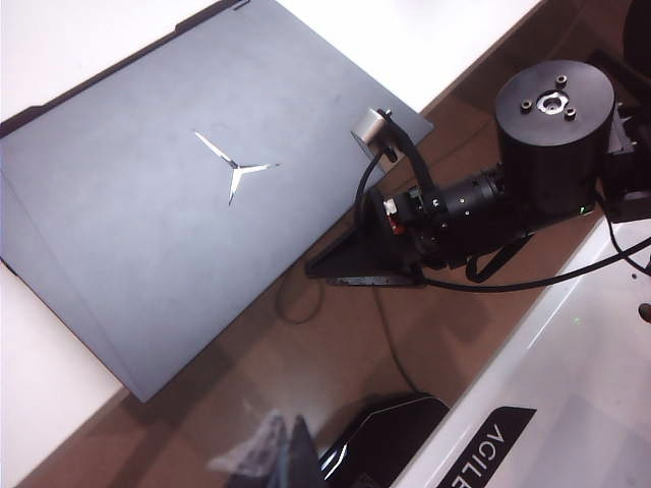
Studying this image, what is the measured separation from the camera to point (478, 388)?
1.264ft

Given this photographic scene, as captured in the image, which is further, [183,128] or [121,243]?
[183,128]

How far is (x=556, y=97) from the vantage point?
0.829ft

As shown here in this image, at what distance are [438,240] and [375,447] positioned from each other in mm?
819

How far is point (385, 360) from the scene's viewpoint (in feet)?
3.725

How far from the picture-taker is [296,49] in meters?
0.484

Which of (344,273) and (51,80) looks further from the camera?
(51,80)

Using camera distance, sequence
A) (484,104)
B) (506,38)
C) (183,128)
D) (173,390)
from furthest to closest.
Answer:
(484,104)
(173,390)
(506,38)
(183,128)

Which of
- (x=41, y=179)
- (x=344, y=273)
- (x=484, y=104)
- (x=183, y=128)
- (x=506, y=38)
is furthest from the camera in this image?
(x=484, y=104)

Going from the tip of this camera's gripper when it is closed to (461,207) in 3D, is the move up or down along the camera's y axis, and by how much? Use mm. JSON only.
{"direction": "up", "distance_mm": 63}

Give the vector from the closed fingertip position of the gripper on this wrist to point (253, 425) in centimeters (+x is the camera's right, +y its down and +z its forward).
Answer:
(-17.0, 36.4, 93.9)

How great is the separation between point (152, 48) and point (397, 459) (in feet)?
2.990

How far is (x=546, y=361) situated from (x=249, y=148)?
324mm

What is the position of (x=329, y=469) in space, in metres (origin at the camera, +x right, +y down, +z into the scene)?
(-0.011, 0.473, 0.979)

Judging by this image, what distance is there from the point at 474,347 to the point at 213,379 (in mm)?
650

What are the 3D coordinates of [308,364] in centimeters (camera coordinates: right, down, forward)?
(-6.1, 28.6, 110.6)

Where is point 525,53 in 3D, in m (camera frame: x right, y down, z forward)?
(0.695, -0.699, 1.689)

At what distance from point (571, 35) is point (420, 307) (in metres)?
1.312

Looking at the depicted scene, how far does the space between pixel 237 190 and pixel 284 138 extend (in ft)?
0.235

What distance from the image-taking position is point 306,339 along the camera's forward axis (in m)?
1.130

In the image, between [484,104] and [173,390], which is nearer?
[173,390]

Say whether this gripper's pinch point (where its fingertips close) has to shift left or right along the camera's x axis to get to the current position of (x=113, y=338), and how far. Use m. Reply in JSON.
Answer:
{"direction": "left", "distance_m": 0.150}

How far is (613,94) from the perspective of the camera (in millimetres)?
241

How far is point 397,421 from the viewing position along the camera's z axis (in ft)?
3.410

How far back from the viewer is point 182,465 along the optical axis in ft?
3.221

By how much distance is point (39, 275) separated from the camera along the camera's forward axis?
0.344 metres

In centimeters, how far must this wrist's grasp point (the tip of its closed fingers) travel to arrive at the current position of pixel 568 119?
22.6
